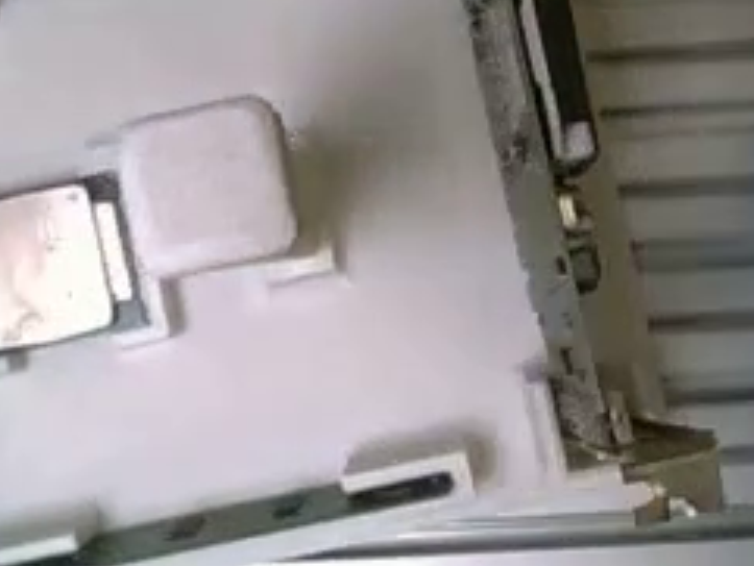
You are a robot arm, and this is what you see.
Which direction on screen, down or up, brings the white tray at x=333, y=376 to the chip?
Up.
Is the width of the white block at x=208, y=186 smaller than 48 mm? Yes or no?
Yes.
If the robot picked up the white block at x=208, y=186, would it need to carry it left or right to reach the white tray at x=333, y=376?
Right.
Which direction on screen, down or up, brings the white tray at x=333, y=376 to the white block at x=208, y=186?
Up.
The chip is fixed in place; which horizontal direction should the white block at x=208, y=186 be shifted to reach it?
Left.
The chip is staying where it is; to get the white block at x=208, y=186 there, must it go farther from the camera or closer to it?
Farther.
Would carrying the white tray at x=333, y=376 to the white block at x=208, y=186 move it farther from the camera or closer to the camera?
Closer.
